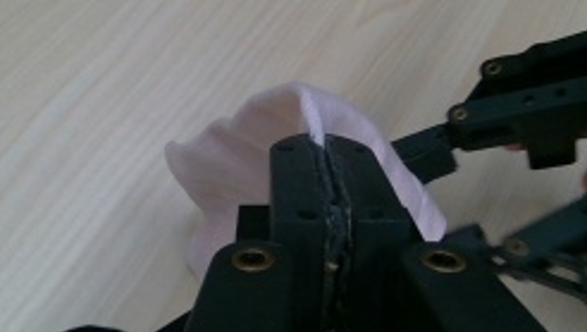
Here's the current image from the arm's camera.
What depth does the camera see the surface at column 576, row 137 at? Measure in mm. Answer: 196mm
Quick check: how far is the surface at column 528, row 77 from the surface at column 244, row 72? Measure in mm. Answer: 151mm
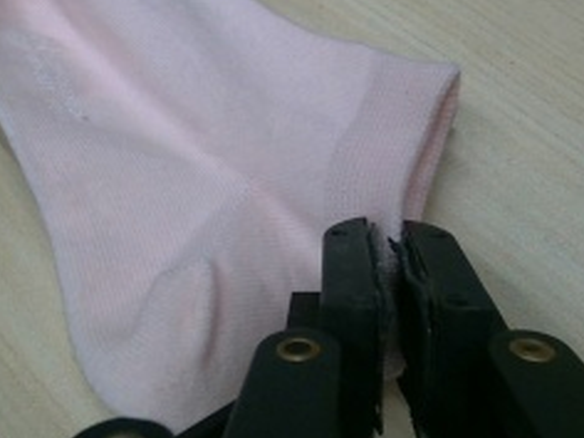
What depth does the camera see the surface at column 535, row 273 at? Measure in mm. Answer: 112mm
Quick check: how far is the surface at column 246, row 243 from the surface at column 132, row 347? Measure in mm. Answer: 27mm
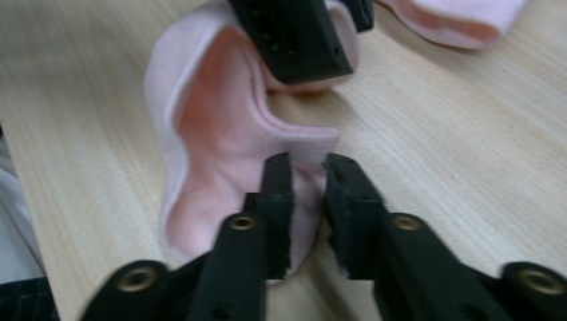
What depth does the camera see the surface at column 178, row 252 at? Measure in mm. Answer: 91mm
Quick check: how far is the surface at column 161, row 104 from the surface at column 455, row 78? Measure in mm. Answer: 123mm
